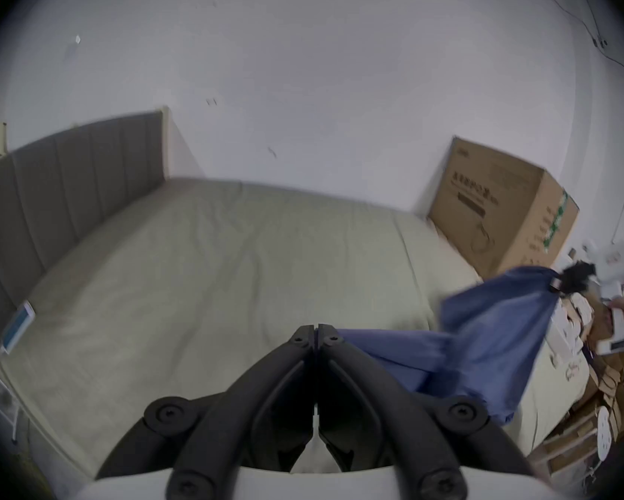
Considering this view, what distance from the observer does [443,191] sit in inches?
39.10

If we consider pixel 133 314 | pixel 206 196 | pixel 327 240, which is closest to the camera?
pixel 133 314

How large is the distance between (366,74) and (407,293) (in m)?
0.94

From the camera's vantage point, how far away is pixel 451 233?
0.91 metres

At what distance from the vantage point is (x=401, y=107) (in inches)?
32.02

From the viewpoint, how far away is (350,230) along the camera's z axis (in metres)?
0.78

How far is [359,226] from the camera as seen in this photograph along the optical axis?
822 mm

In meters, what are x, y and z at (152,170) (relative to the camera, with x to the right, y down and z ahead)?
(-0.770, -0.369, 0.785)

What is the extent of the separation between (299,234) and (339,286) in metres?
0.24

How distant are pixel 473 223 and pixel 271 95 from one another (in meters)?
1.07

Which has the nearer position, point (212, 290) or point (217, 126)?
point (212, 290)

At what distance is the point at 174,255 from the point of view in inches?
19.25

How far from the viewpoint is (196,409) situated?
0.05 m

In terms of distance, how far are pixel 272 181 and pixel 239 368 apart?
35.33 inches

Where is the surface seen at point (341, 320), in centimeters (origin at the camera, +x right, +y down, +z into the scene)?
(6.1, 14.8, 43.1)

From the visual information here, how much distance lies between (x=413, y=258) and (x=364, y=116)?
26.85 inches

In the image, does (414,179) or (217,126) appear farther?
(414,179)

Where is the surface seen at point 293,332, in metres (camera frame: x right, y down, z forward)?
(-0.036, 0.158, 0.387)

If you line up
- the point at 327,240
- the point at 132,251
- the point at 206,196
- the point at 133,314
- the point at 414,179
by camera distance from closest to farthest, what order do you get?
1. the point at 133,314
2. the point at 132,251
3. the point at 327,240
4. the point at 206,196
5. the point at 414,179

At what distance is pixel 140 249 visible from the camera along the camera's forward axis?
475 millimetres

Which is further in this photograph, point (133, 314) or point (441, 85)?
point (441, 85)

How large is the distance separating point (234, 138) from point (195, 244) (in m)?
0.62

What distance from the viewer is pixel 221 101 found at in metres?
0.78
